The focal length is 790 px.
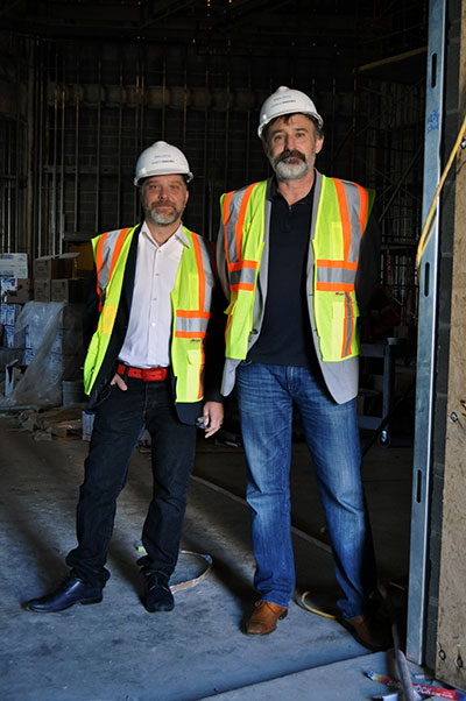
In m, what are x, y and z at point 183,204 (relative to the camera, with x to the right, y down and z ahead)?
(-0.27, -0.78, 4.21)

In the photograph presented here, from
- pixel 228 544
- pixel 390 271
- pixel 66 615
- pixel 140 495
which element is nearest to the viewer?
pixel 66 615

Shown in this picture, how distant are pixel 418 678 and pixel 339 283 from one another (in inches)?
66.5

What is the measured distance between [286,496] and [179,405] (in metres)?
0.71

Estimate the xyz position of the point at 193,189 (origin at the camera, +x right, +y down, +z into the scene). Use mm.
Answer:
(-939, -3881, 18906)

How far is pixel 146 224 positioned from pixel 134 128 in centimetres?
1548

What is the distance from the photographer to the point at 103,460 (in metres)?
4.02

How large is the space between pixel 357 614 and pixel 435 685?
55 centimetres

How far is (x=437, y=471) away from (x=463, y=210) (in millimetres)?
1048

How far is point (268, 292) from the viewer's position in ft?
11.8

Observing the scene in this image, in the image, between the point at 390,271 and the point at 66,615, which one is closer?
the point at 66,615

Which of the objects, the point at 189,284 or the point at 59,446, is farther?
the point at 59,446

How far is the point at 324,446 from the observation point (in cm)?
362

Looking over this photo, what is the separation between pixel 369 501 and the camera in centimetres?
655

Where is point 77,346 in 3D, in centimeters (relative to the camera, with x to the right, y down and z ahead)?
(-223, -6, 1125)

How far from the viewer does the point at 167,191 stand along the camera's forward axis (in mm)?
4086

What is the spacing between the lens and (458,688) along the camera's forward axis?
308cm

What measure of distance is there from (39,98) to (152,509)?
53.6ft

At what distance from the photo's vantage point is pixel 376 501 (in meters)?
6.57

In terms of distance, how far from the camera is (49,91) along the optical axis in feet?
61.2

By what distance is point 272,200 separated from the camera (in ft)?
12.0

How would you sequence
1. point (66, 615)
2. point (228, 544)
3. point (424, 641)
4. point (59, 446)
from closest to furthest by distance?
point (424, 641)
point (66, 615)
point (228, 544)
point (59, 446)

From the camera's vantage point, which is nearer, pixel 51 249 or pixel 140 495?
pixel 140 495
